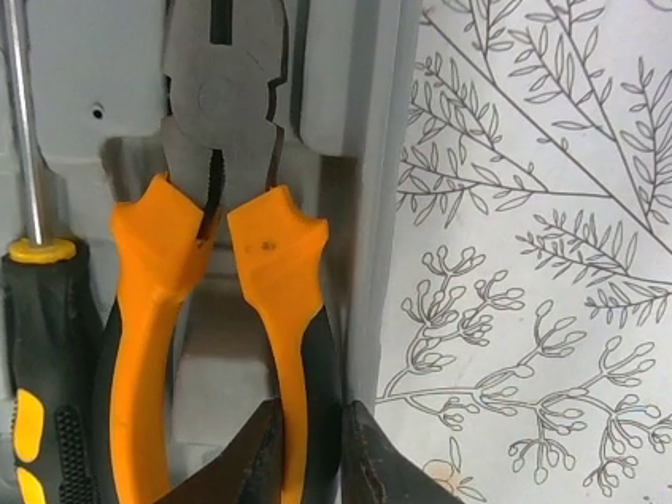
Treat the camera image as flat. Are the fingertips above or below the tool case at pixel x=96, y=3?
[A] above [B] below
[B]
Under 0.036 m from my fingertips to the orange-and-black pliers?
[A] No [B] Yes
[A]
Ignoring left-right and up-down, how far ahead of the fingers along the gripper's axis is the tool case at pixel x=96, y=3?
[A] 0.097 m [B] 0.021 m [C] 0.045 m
[C]
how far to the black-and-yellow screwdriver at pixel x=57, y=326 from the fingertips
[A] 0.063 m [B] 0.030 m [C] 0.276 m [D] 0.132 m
[A]
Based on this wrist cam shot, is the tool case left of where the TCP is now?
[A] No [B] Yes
[B]
